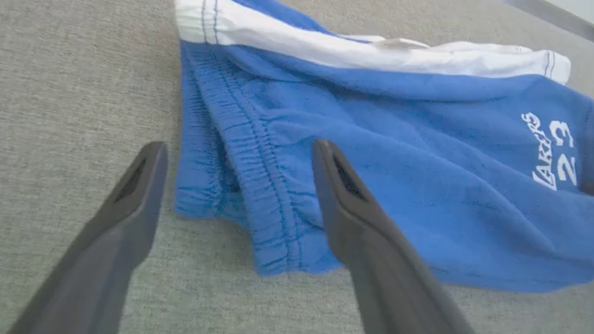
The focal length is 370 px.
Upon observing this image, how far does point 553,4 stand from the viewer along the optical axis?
1.27m

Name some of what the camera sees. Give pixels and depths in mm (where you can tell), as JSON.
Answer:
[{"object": "wide white band", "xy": [348, 45]}, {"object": "gathered elastic waistband", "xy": [264, 171], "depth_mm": 154}]

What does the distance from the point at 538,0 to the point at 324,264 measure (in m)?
1.44

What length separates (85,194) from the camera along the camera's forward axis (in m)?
0.14

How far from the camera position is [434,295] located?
0.08m

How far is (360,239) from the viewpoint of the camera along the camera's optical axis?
0.09 meters

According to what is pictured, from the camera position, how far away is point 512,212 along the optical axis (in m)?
0.21

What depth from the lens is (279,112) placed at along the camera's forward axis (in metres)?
0.17

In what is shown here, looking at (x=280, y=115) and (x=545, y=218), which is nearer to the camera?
(x=280, y=115)

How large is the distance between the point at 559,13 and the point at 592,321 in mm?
1389

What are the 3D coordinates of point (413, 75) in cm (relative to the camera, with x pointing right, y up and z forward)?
(6.1, 5.0, 21.1)

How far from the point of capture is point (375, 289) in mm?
84

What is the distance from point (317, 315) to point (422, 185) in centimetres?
8.3

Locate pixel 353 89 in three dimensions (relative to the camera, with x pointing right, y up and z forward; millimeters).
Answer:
(28, 40, 197)

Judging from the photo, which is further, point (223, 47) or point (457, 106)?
point (457, 106)

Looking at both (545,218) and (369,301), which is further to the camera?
(545,218)

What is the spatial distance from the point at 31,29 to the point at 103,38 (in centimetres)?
3.2

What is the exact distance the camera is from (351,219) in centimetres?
9.6
